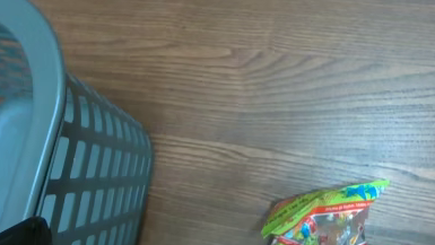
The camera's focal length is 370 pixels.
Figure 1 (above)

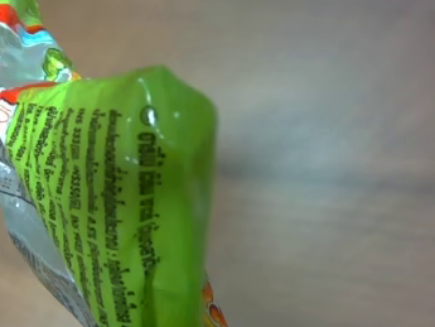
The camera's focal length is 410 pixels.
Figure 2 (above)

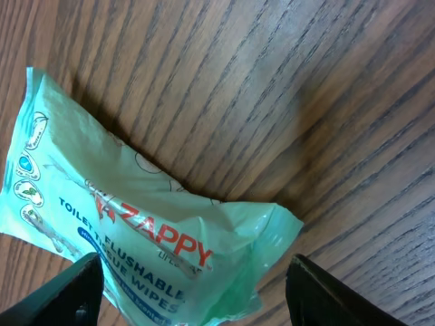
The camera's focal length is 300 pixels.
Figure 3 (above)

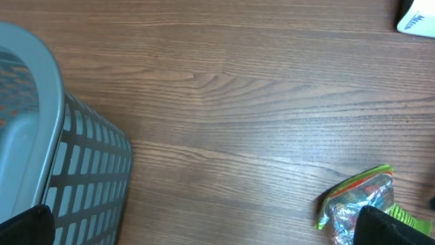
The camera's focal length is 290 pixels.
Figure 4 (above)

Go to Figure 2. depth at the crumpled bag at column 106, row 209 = 0.060m
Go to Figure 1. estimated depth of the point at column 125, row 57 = 0.509m
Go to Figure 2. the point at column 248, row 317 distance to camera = 0.253m
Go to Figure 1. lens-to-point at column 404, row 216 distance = 0.406m
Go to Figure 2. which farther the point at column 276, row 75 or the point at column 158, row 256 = the point at column 276, row 75
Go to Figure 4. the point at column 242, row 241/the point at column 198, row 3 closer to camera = the point at column 242, row 241
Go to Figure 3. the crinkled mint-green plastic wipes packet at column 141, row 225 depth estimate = 0.096m
